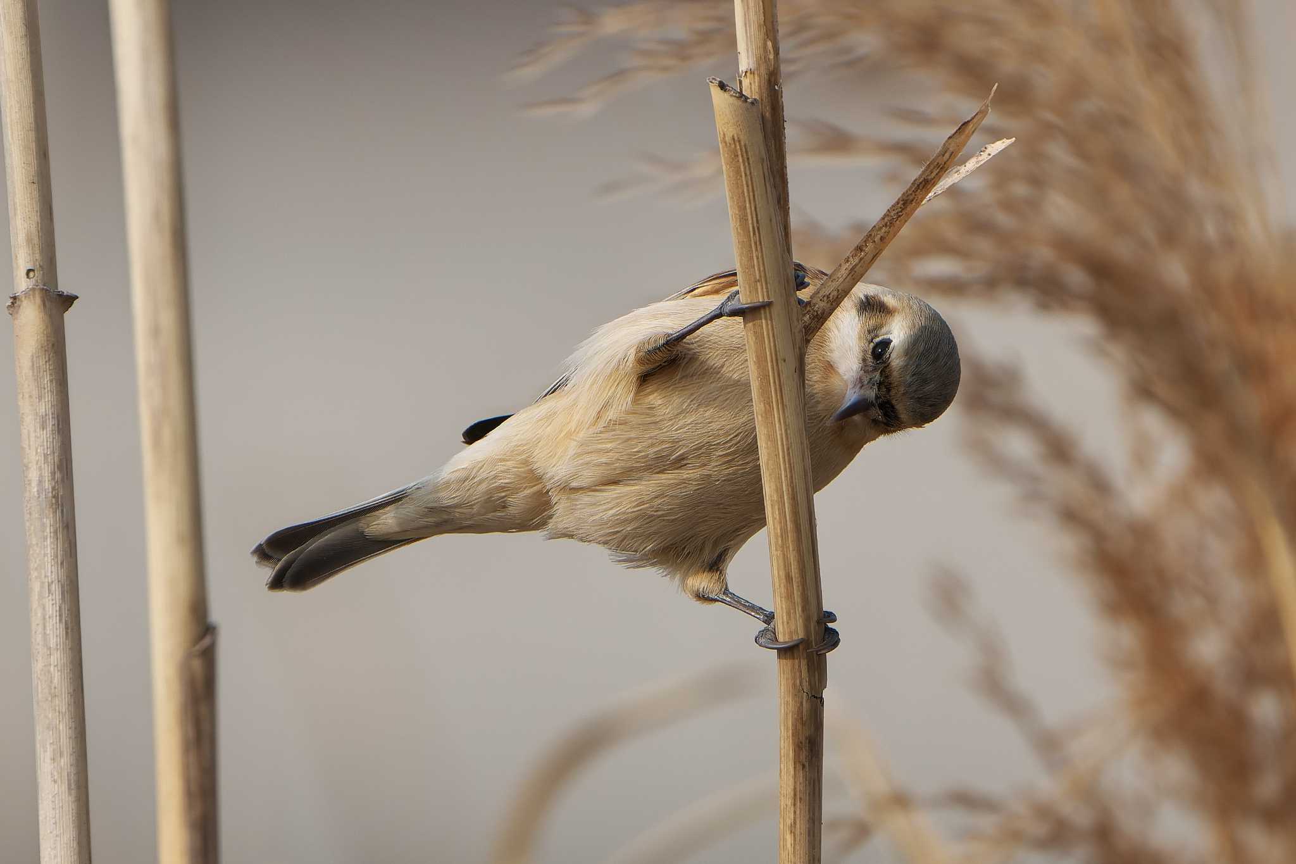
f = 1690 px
Measure longest side of the small bird. A rough figure will do.
10 cm.
Tell me how far into the scene the small bird sits, measured from the camera. A rough figure will do.
23 cm.
